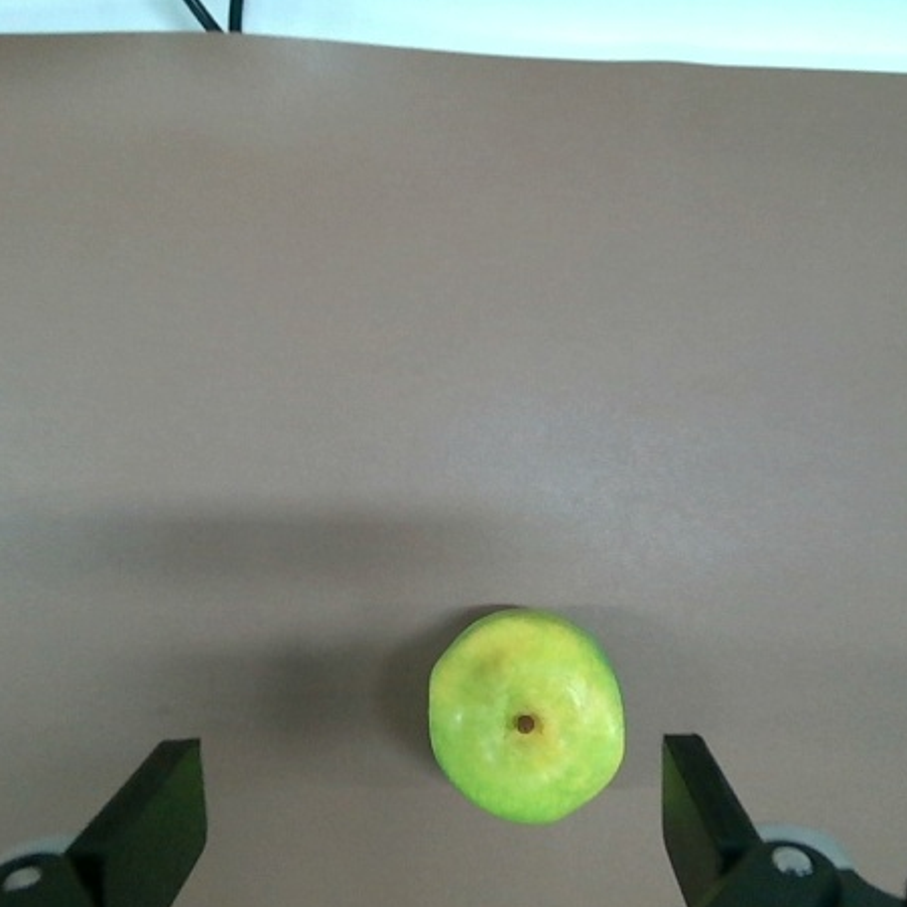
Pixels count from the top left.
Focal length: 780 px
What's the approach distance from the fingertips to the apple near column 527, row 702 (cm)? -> 12.4 cm
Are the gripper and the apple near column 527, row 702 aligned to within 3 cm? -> no
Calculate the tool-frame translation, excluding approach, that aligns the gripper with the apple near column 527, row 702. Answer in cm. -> 2.8 cm to the right; 4.2 cm down
